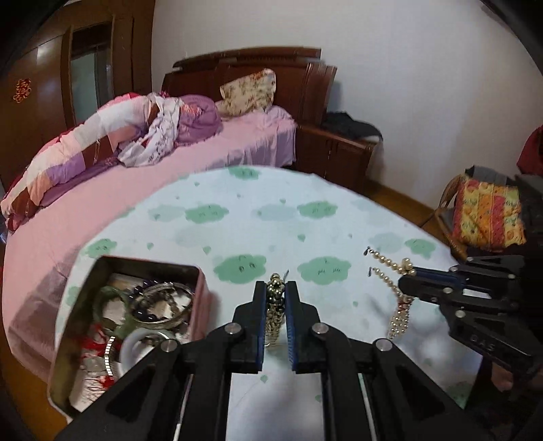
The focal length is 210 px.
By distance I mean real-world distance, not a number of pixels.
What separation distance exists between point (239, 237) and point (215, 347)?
232 mm

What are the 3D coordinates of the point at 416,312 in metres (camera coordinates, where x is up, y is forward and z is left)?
(-0.103, 0.211, -0.185)

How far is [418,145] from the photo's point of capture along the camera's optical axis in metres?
1.195

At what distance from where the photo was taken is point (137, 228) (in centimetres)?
28.7

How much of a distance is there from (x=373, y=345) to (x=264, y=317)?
49 millimetres

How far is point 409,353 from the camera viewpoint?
175 mm

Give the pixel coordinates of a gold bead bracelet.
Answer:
(276, 305)

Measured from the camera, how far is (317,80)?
1.152 m

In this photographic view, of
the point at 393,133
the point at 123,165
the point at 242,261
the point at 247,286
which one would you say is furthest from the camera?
the point at 393,133

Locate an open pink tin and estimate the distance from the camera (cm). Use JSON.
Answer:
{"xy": [200, 295], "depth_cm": 18.5}

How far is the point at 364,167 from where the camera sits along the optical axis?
1196 millimetres

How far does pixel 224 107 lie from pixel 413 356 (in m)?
1.613

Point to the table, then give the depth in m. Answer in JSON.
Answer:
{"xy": [305, 210], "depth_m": 0.345}

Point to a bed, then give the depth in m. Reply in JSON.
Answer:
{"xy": [238, 142], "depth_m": 0.999}

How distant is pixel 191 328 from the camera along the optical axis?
0.501ft

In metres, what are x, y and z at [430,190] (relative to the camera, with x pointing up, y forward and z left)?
(0.350, 1.326, -1.276)

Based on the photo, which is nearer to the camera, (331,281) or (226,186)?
(331,281)

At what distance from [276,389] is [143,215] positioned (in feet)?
1.076

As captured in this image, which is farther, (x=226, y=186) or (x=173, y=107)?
(x=173, y=107)

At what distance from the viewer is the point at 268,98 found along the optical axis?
49.58 inches

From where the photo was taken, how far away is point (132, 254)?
253mm
